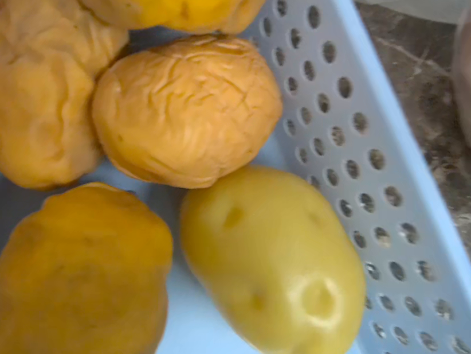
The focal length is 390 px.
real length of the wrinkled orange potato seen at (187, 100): 7.4 cm
